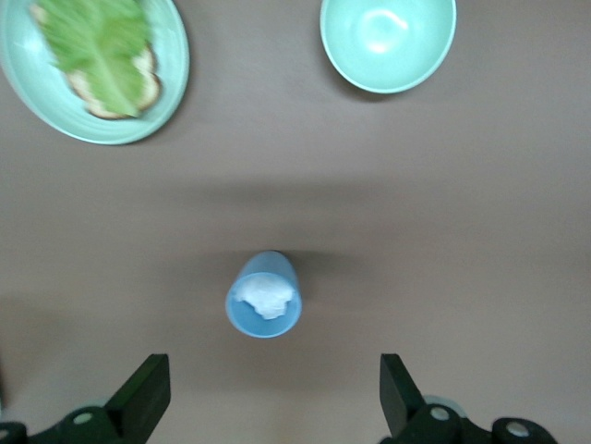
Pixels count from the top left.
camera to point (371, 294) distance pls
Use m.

about 0.494 meters

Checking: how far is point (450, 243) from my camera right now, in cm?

about 47.5 centimeters

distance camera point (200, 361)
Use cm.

about 52.2 centimeters

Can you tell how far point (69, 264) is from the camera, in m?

about 0.478 meters

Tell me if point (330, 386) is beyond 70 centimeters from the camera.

no

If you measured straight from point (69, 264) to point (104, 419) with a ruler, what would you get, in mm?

about 451 millimeters

